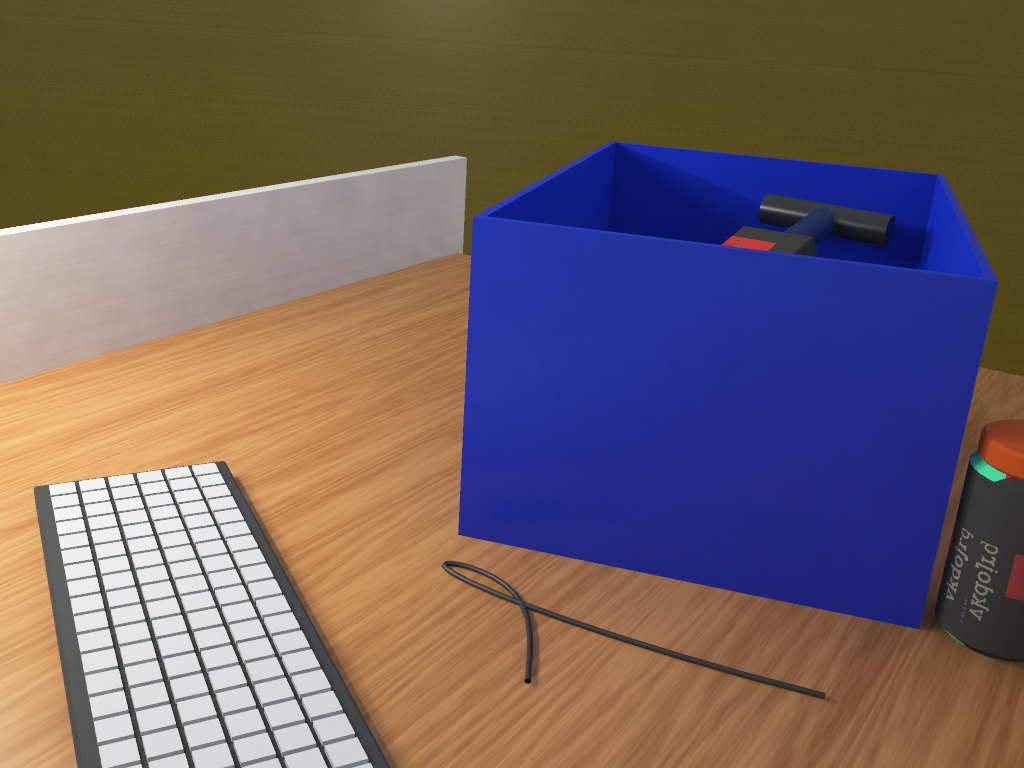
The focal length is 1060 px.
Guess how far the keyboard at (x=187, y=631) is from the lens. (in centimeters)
About 58.0cm.

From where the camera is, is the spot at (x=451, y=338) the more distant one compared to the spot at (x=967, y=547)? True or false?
True.

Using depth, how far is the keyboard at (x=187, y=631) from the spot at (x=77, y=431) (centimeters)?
It comes to 33.2cm.

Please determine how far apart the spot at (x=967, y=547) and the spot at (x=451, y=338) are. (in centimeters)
Best guess: 61.9cm.

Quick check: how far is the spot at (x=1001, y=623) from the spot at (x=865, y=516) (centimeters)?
Roughly 9.5cm in a straight line.

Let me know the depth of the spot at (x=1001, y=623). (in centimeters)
61.2cm or so.

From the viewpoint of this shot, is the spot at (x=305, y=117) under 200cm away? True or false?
False.

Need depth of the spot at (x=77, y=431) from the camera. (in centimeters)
About 84.9cm.

